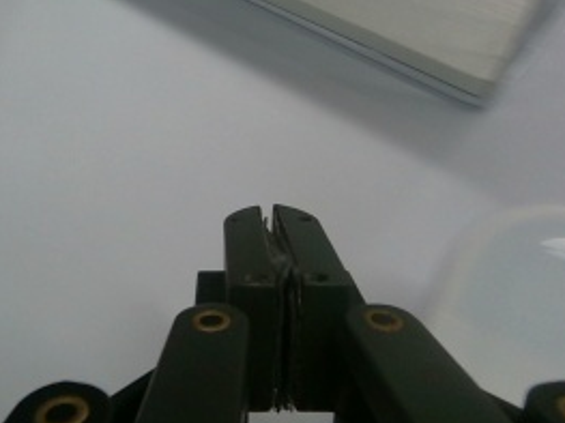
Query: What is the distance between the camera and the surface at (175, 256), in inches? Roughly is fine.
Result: 8 inches, roughly.
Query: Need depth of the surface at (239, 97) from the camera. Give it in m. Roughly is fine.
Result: 0.24 meters, roughly.
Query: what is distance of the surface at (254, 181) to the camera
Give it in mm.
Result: The surface at (254, 181) sits about 212 millimeters away.
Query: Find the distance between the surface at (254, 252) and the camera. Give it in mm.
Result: Its depth is about 90 millimeters.
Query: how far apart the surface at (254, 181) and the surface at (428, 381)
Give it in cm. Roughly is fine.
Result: I get 16 centimeters.
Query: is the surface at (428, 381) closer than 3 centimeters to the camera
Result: No
